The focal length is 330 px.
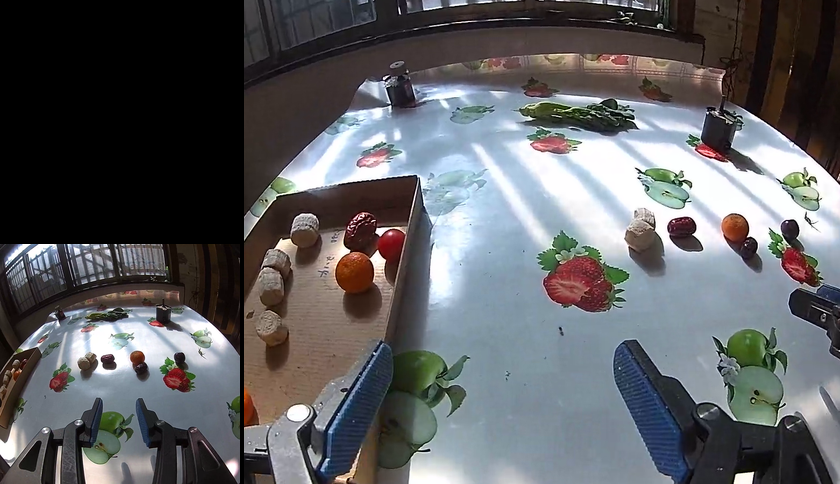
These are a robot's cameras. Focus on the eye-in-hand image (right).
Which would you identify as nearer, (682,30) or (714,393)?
(714,393)

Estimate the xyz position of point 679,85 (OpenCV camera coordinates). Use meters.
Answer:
(0.340, -0.377, 0.688)

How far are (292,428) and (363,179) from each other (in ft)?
1.391

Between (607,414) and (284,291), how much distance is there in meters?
0.309

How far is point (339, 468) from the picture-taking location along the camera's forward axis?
55 millimetres

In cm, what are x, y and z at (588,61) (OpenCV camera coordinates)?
(11.7, -41.1, 67.0)

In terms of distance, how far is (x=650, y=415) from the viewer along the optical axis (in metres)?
0.082

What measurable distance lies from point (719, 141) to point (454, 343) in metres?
0.508

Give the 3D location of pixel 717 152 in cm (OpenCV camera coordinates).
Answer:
(29.9, -15.1, 48.9)

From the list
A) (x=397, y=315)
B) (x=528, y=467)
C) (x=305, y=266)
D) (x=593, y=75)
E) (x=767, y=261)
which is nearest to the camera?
(x=528, y=467)

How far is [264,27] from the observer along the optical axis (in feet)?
3.006

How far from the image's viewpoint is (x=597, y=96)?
657 mm

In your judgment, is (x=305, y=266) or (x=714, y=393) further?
(x=305, y=266)

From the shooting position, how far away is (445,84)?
68.2 cm

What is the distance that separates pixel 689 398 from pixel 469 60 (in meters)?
1.398

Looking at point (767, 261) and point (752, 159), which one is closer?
point (767, 261)

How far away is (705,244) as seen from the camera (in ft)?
1.056

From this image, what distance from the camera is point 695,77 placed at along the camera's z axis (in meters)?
0.677

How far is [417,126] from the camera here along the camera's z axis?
0.536 m

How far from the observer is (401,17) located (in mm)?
1122

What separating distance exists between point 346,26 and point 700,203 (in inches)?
66.13

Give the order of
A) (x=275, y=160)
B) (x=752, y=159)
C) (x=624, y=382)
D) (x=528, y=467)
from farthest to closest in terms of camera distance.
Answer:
1. (x=275, y=160)
2. (x=752, y=159)
3. (x=528, y=467)
4. (x=624, y=382)

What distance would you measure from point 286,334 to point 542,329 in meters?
0.221
